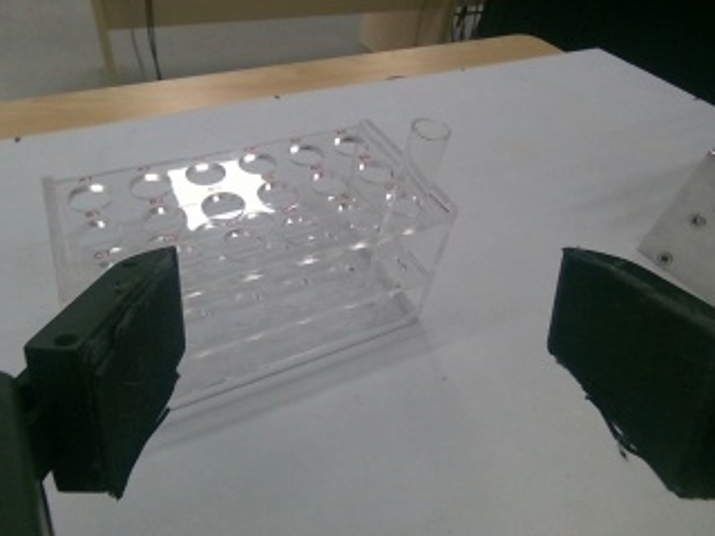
The photo places the desk at pixel (x=470, y=445) at a depth of 213 mm.
The desk at pixel (x=470, y=445) and the point at (x=177, y=70) sit about 2043 mm from each other.
The point at (x=302, y=195) sits 203 mm from the camera.
Between the point at (x=459, y=289) and the point at (x=52, y=403), the object deeper in the scene is the point at (x=459, y=289).
The point at (x=539, y=487) is at a depth of 204 mm.
Depth comparison of the point at (x=74, y=441) and the point at (x=385, y=387): the farther is the point at (x=385, y=387).
The scene depth at the point at (x=177, y=70) is 1891 mm.
